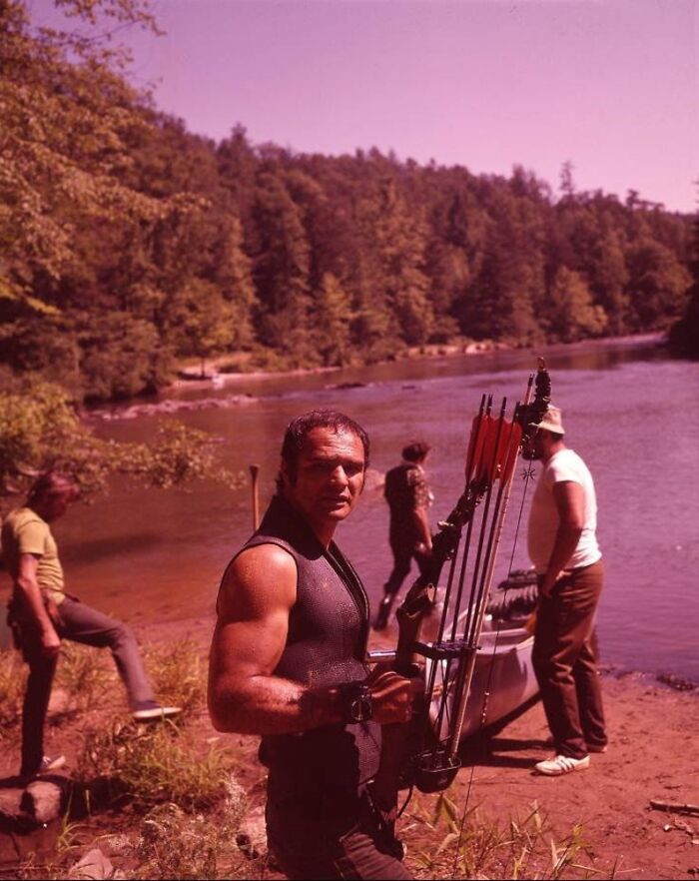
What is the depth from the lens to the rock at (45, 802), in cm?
466.0
